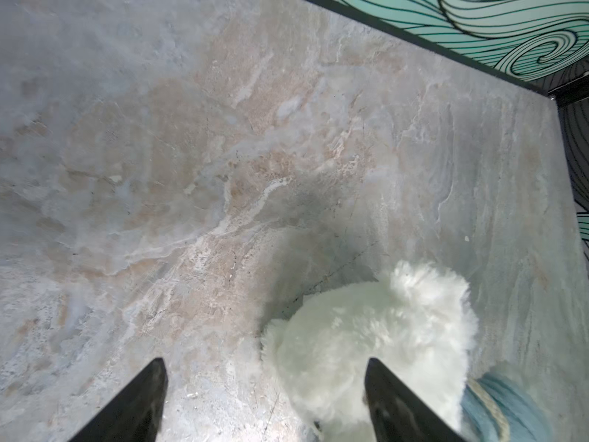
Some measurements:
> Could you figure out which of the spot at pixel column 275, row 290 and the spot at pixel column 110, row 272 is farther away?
The spot at pixel column 275, row 290
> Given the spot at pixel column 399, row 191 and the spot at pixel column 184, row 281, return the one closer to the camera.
The spot at pixel column 184, row 281
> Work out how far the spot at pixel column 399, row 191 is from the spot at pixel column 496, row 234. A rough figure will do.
Approx. 187mm
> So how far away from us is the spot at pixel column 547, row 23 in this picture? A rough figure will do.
Approx. 433mm
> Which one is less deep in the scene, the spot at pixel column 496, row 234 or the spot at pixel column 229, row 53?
The spot at pixel column 229, row 53
